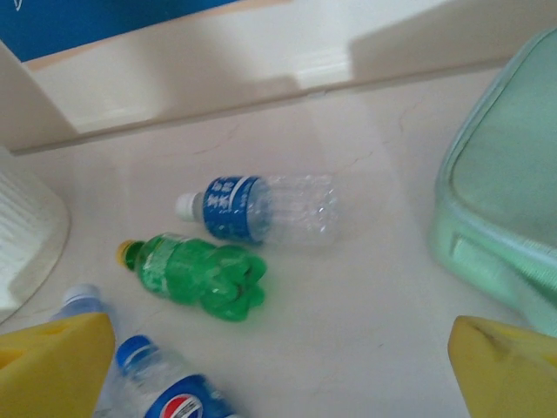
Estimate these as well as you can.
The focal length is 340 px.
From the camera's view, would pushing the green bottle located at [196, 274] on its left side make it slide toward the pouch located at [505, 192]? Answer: yes
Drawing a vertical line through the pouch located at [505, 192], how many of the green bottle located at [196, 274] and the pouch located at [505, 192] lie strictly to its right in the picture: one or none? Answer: none
